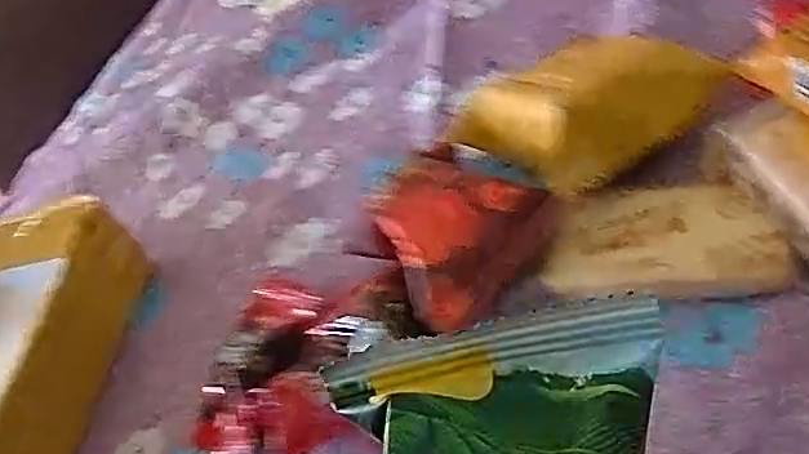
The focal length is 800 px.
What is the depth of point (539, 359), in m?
0.11
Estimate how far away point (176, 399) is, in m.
0.27
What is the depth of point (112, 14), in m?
1.42
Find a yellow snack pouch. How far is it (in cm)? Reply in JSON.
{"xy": [605, 101], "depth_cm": 20.4}
